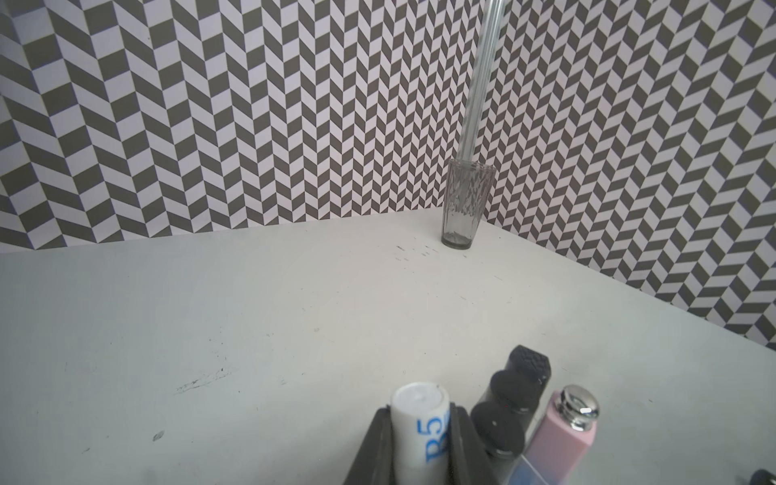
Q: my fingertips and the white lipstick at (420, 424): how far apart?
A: 15 millimetres
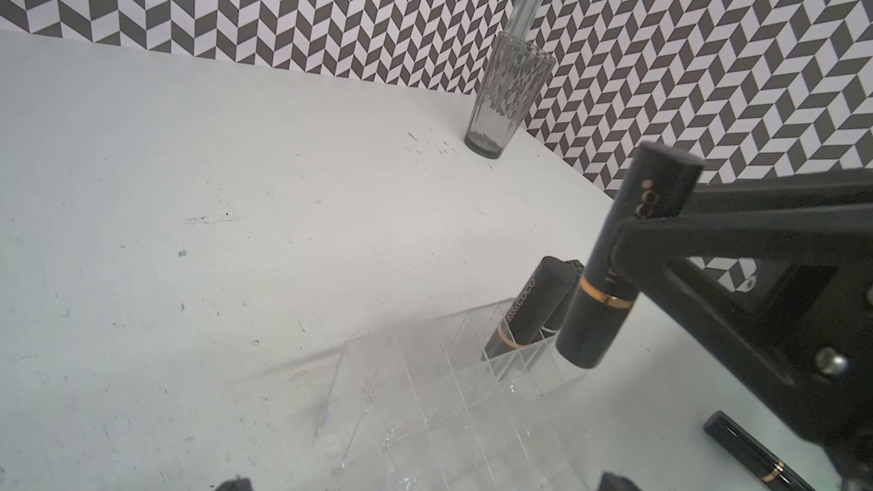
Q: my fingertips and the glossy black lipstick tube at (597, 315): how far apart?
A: 101 millimetres
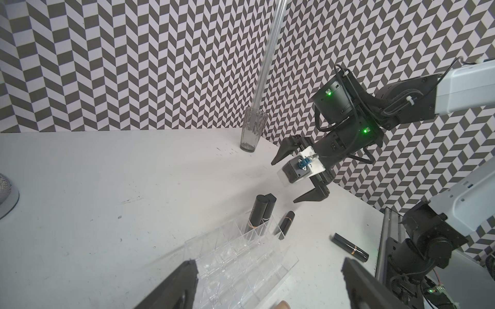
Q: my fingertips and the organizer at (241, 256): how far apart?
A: 221 millimetres
